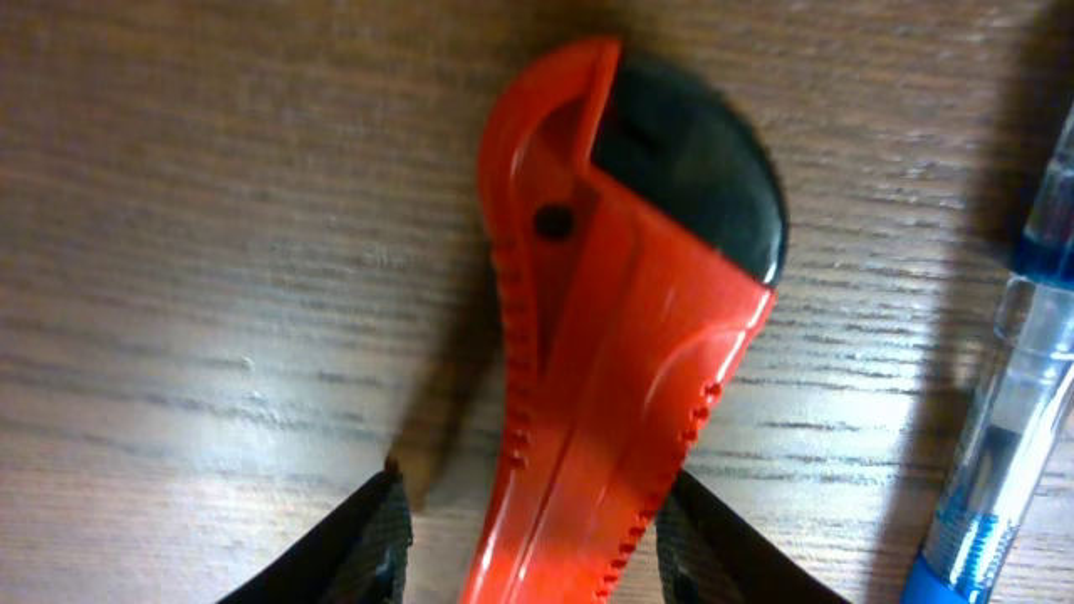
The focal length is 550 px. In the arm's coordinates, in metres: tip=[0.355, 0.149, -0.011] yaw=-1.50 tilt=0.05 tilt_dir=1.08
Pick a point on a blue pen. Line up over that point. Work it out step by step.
Blue pen: at (1024, 396)
Spot straight below the gripper: (532, 496)
Error right in the image: about 0.071 m
Error up in the image: about 0.027 m
Image right, in the arm's axes = (cos(yaw), sin(yaw)) = (cos(-1.50), sin(-1.50)) = (0.071, -0.997)
Image up, in the arm's axes = (-sin(yaw), cos(yaw)) = (0.997, 0.071)
Move = error right * image right + error up * image up = 0.071 * (0.071, -0.997) + 0.027 * (0.997, 0.071) = (0.032, -0.069) m
Goal = tip + move = (0.355, 0.149) + (0.032, -0.069) = (0.387, 0.080) m
Distance to move = sqrt(0.032^2 + (-0.069)^2) = 0.076 m
Lined up already (within 0.02 m)? 0.076 >= 0.02, so no
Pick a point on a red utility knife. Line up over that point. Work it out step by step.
Red utility knife: at (631, 198)
Spot straight below the gripper: (532, 496)
Error right in the image: about 0.012 m
Error up in the image: about 0.055 m
Image right, in the arm's axes = (cos(yaw), sin(yaw)) = (cos(-1.50), sin(-1.50)) = (0.071, -0.997)
Image up, in the arm's axes = (-sin(yaw), cos(yaw)) = (0.997, 0.071)
Move = error right * image right + error up * image up = 0.012 * (0.071, -0.997) + 0.055 * (0.997, 0.071) = (0.056, -0.008) m
Goal = tip + move = (0.355, 0.149) + (0.056, -0.008) = (0.411, 0.141) m
Distance to move = sqrt(0.056^2 + (-0.008)^2) = 0.057 m
Lined up already (within 0.02 m)? 0.057 >= 0.02, so no
